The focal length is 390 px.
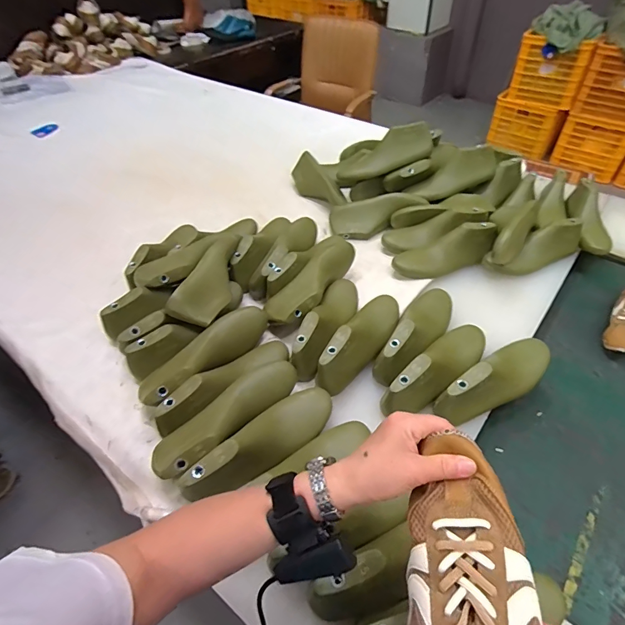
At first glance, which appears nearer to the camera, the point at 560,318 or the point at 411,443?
the point at 411,443

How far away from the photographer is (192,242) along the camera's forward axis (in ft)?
2.874

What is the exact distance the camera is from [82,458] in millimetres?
1584

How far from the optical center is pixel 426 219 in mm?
959

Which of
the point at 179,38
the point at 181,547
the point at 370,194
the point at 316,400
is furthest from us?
the point at 179,38

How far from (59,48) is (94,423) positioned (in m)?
2.111

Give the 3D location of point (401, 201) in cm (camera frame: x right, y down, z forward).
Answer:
(22.3, -27.6, 98.5)

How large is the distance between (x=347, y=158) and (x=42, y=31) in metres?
1.669

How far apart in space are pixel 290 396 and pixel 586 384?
577mm

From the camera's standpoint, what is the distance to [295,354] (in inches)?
26.13

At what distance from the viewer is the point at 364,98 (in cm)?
211.2

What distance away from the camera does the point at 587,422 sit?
2.252 ft

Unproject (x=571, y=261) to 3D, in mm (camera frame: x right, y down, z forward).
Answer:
(618, -121, 923)

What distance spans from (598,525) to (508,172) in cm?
87.5

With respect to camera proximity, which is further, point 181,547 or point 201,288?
point 201,288

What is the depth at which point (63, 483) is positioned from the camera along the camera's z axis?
59.76 inches

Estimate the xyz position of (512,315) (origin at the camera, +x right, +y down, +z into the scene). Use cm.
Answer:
(42.6, 0.7, 82.1)

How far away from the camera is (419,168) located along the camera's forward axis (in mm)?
1008

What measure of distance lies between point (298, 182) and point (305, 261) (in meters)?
0.430

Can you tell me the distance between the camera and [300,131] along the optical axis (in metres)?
1.473

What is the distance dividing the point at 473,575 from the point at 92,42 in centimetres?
263.0

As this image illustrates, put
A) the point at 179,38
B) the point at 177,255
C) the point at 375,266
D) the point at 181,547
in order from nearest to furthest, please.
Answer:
the point at 181,547 < the point at 177,255 < the point at 375,266 < the point at 179,38

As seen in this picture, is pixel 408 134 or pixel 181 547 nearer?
pixel 181 547
